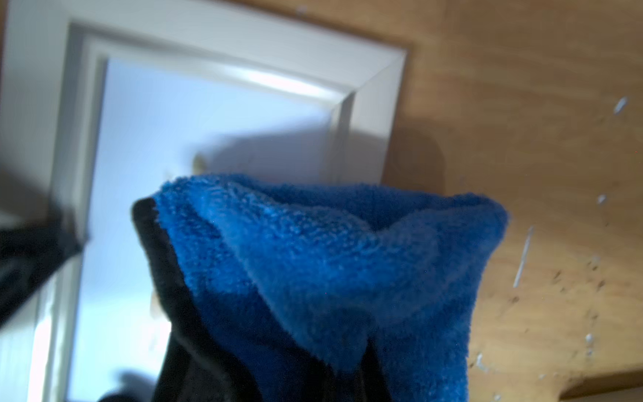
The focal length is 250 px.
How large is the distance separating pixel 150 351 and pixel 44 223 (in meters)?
0.07

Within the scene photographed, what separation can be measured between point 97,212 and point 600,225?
24.8 cm

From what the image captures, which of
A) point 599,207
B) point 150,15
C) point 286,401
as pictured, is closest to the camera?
point 286,401

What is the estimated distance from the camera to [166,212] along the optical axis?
0.08 metres

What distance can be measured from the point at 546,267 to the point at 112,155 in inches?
8.59

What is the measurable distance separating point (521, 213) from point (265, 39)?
0.15 meters

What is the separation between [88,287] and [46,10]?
109 mm

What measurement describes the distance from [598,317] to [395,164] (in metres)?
0.14

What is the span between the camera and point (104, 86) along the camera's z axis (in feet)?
0.36

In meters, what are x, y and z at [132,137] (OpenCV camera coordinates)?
(-0.082, -0.025, 0.111)

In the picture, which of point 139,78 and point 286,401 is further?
point 139,78

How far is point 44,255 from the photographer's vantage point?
0.334 feet

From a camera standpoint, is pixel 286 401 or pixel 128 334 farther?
pixel 128 334

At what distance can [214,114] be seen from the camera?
0.367 ft

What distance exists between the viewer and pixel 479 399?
0.431ft

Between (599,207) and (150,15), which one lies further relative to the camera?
(599,207)

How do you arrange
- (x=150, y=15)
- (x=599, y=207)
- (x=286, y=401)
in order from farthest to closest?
(x=599, y=207) > (x=150, y=15) > (x=286, y=401)

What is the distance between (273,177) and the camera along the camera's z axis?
115 millimetres

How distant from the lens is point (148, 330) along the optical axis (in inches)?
4.57

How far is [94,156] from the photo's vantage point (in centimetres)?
11.0

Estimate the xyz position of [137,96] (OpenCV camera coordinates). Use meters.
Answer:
(-0.079, -0.042, 0.110)

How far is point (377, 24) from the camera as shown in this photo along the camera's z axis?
116 mm

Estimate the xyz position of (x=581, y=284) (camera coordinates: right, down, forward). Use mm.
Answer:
(142, 43, 128)
